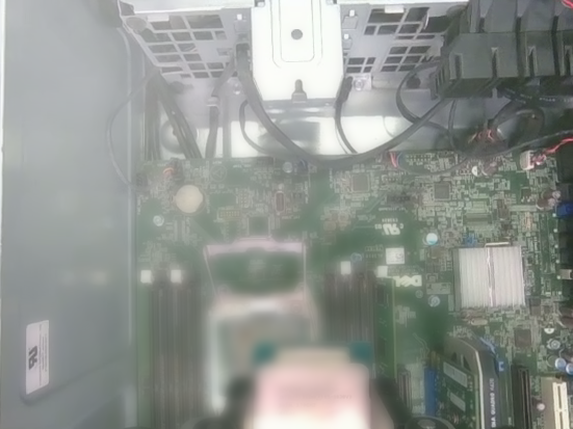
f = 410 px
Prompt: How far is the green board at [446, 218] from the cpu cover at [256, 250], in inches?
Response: ~5.4 in

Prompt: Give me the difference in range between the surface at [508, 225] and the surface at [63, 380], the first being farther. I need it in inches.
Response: ~3.6 in

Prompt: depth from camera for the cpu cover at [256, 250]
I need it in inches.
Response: ~11.6 in

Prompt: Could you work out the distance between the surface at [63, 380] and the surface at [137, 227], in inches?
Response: ~4.8 in

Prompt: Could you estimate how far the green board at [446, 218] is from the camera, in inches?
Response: ~11.6 in

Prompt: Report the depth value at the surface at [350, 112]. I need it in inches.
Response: ~12.5 in

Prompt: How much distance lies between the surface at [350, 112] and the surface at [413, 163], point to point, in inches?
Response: ~2.4 in

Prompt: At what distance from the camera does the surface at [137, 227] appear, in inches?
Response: ~11.7 in

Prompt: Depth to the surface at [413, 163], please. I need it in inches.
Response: ~11.8 in

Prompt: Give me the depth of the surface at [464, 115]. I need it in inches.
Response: ~12.2 in

